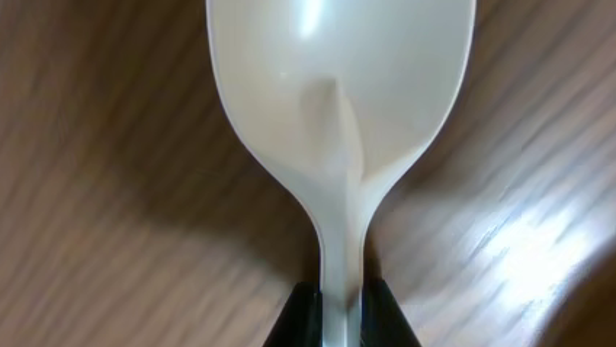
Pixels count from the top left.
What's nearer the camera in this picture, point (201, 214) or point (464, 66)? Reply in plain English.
Weighing point (201, 214) against point (464, 66) for camera distance, the nearer is point (464, 66).
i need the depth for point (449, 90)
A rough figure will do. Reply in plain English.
The photo places point (449, 90) at a depth of 3 inches.
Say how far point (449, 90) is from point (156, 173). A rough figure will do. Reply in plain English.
As the crow flies, point (449, 90) to point (156, 173) is 2 inches.
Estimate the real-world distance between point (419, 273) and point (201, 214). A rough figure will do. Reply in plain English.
Measured point to point, point (419, 273) and point (201, 214) are 2 inches apart.
